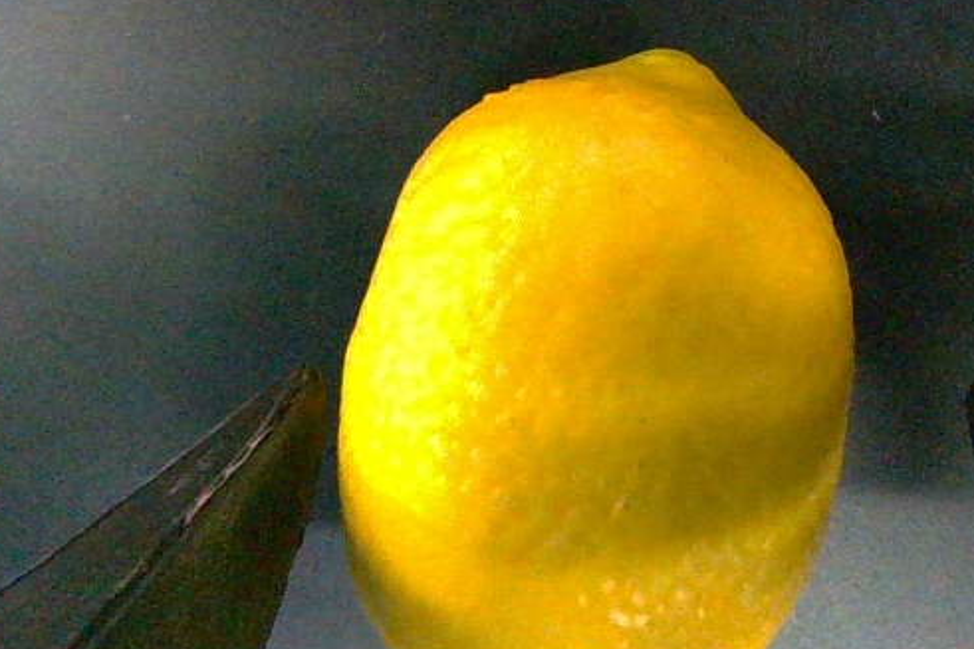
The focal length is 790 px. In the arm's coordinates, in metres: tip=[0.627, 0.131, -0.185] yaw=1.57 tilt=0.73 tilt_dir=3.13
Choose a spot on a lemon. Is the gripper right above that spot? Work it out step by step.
Lemon: at (596, 370)
Where the gripper would land: (637, 397)
Gap right in the picture ≈ -0.007 m
Gap up in the picture ≈ 0.002 m
Picture right, in the arm's axes = (cos(yaw), sin(yaw)) = (cos(1.57), sin(1.57)) = (0.001, 1.000)
Picture up, in the arm's axes = (-sin(yaw), cos(yaw)) = (-1.000, 0.001)
Move = gap right * picture right + gap up * picture up = -0.007 * (0.001, 1.000) + 0.002 * (-1.000, 0.001) = (-0.002, -0.007) m
Target = tip + move = (0.627, 0.131) + (-0.002, -0.007) = (0.625, 0.124) m
Length of the move = sqrt((-0.002)^2 + (-0.007)^2) = 0.007 m
Lined up (within 0.02 m)? 0.007 < 0.02, so yes
